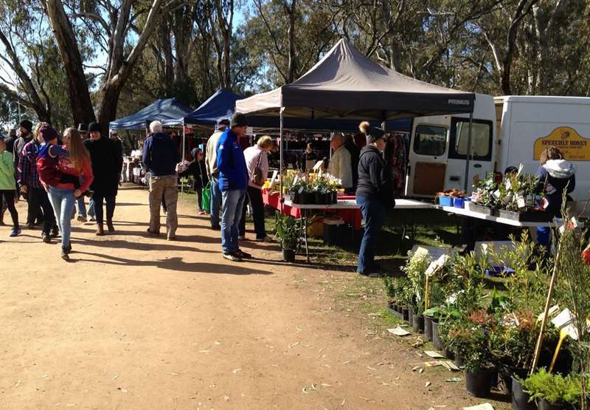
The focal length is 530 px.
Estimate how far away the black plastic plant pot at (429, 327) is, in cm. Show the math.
Endpoints: (428, 316), (428, 341)
Physical size ≈ 20.2 cm
Size in the image = 341 - 316 = 25 px
Depth = focal length * physical size / size in the image = 530 * 20.2 / 25 = 428.2 cm
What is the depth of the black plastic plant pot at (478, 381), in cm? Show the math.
Endpoints: (465, 380), (495, 380)
Physical size ≈ 19.6 cm
Size in the image = 495 - 465 = 30 px
Depth = focal length * physical size / size in the image = 530 * 19.6 / 30 = 346.3 cm
